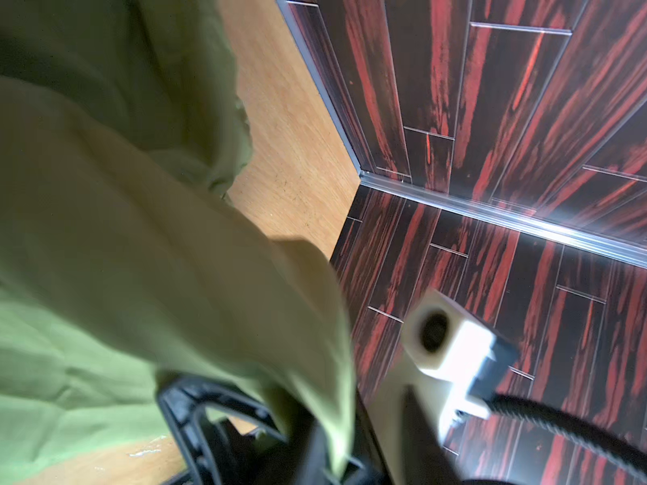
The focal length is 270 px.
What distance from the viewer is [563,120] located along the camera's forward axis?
1.196 ft

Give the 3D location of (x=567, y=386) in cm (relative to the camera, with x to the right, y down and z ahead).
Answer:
(58.4, 32.2, 56.8)

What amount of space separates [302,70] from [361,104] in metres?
0.144

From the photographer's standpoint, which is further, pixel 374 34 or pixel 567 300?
pixel 567 300

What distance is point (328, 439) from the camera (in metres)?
0.080

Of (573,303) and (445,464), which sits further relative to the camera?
(573,303)

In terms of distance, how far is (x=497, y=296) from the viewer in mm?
672

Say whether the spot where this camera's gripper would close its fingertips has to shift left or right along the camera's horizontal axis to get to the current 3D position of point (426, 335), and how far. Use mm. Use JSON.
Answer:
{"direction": "right", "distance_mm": 38}

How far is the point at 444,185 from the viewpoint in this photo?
2.354 feet

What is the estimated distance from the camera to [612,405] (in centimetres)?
52.8

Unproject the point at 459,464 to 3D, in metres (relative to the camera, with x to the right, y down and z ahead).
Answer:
(0.333, 0.509, 0.615)

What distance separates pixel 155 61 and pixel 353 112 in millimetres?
421

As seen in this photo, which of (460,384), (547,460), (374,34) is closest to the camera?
(460,384)

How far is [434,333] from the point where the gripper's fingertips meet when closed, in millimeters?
52

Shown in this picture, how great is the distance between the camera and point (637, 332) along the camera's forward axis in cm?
54.2

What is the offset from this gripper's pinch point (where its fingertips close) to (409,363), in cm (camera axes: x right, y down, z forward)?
(3.1, 0.5, 4.0)

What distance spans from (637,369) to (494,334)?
80.8cm

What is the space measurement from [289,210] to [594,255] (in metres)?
0.773

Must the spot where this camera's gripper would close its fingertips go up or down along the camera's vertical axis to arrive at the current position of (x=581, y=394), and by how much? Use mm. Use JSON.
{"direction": "down", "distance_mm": 283}

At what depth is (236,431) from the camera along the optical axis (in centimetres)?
9.9

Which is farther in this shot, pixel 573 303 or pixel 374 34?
pixel 573 303

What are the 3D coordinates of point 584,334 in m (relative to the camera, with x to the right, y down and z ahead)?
(0.640, 0.211, 0.580)

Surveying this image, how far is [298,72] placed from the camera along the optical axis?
0.477 meters

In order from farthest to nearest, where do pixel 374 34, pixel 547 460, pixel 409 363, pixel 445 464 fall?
pixel 547 460 → pixel 374 34 → pixel 409 363 → pixel 445 464

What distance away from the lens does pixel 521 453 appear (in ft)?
1.881

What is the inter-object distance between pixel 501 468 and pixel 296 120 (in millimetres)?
850

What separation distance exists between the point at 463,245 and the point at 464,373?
71.8cm
